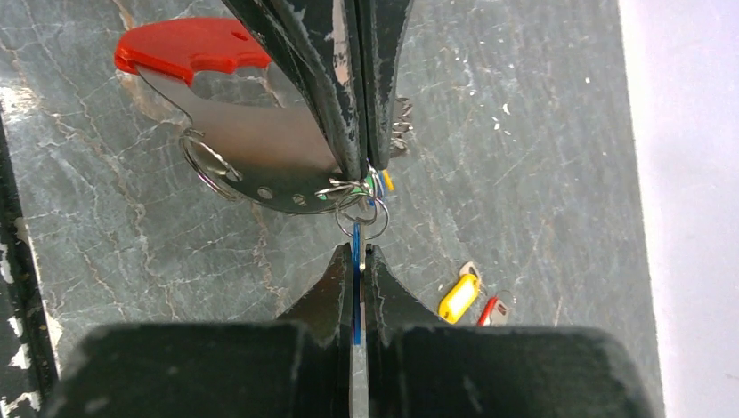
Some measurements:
From the camera's viewpoint, the closer of the point at [138, 292] and the point at [414, 322] is the point at [414, 322].
Of the point at [151, 93] and the point at [343, 110], the camera is farther from the point at [151, 93].
From the viewpoint of this photo, the point at [288, 291] is 211mm away.
From the lens, the point at [101, 319] is about 157mm away.
The real-world distance between the point at [273, 33] and the point at [151, 93] is approximately 103mm.
The camera is separated from the point at [273, 33] by 102mm.
